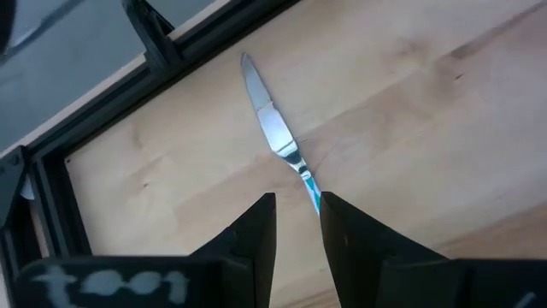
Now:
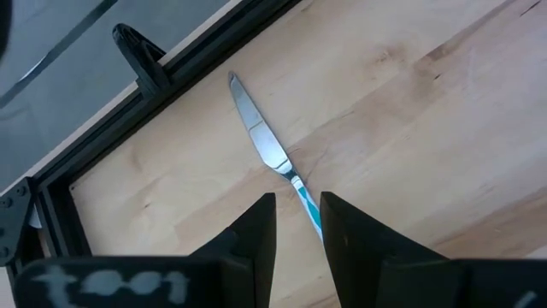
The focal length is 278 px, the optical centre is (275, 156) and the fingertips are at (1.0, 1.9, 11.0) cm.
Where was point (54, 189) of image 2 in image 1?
[49, 161]
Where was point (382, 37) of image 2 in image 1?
[408, 31]
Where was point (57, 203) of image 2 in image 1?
[52, 176]
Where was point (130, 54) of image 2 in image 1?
[139, 24]
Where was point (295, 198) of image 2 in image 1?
[302, 188]
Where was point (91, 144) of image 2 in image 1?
[90, 117]
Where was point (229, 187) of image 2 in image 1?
[234, 172]
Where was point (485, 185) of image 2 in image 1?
[494, 192]
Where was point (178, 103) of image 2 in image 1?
[186, 80]
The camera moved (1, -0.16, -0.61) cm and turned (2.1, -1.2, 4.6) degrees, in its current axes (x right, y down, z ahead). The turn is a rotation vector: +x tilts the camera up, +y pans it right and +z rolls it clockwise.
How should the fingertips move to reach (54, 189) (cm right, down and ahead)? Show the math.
In image 1: (49, 161)
Lens distortion: small
Corrected for the turn = (49, 161) rotated by (-2.1, 1.2, -4.6) degrees = (59, 189)
Shift in x = 59 - 54 = 5 px, too small to triangulate
Depth by eye ~ 26.0 cm
Right of the camera ~ -21.0 cm
Down from the camera ~ 3.1 cm
From the fingertips = (right, down, depth) - fingertips = (-21.0, 3.1, 26.0) - (1.0, 1.9, 11.0) = (-22.0, 1.2, 15.0) cm
If I closed now, would that point be between the fingertips? no
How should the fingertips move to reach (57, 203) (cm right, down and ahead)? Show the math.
In image 1: (52, 176)
Lens distortion: small
Corrected for the turn = (52, 176) rotated by (-2.1, 1.2, -4.6) degrees = (63, 203)
Shift in x = 63 - 57 = 6 px, too small to triangulate
Depth by eye ~ 25.5 cm
Right of the camera ~ -20.3 cm
Down from the camera ~ 4.3 cm
From the fingertips = (right, down, depth) - fingertips = (-20.3, 4.3, 25.5) - (1.0, 1.9, 11.0) = (-21.3, 2.4, 14.5) cm
If I closed now, would that point be between the fingertips? no
